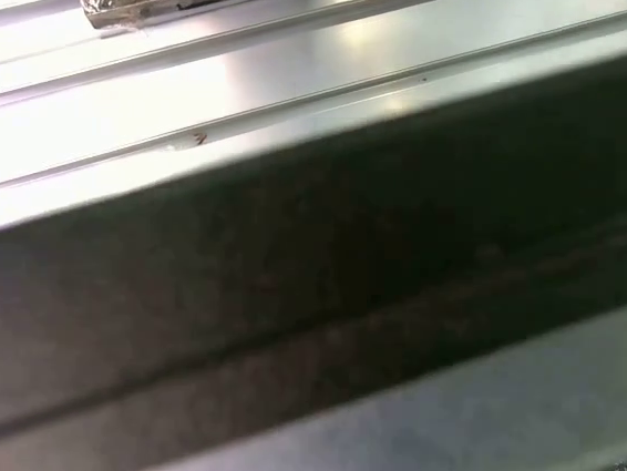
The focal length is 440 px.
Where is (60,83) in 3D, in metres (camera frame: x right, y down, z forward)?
(-0.113, -0.068, 0.195)

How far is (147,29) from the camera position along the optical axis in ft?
0.67

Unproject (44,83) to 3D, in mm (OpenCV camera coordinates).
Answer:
(-119, -67, 194)

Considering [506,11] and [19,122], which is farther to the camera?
[506,11]

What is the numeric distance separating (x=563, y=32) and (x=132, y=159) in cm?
21.5

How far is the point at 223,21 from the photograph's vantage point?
208 millimetres

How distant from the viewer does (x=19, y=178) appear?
185mm

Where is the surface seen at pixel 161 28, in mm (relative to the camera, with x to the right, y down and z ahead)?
(-71, -96, 204)

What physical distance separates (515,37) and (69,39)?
21.1 cm

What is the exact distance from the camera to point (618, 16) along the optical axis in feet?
0.72

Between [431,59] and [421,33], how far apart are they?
1.4cm

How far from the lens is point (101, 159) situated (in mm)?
190

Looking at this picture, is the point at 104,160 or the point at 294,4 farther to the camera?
the point at 294,4

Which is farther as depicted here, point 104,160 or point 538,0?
point 538,0

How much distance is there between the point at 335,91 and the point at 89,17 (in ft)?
0.38

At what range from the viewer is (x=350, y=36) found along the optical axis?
211 millimetres

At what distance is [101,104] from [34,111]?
0.03 meters

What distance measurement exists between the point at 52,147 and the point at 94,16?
2.46 inches

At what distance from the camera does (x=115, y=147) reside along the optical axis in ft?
0.62

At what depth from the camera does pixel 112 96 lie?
19.6cm

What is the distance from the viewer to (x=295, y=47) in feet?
0.68
